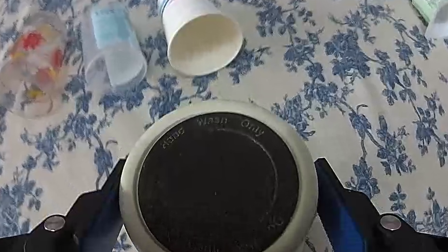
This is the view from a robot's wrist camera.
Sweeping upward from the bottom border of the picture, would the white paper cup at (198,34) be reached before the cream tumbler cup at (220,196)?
no
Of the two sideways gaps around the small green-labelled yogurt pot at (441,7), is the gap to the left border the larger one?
yes
